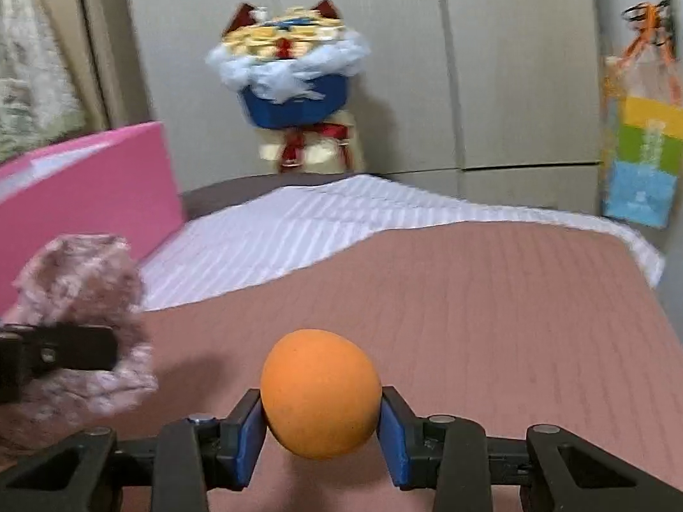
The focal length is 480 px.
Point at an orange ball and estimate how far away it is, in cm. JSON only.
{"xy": [318, 382], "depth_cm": 12.3}
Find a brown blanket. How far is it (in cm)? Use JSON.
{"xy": [509, 327], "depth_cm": 24.7}
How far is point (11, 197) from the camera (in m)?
0.255
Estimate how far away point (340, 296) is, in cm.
30.3
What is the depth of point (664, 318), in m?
0.232
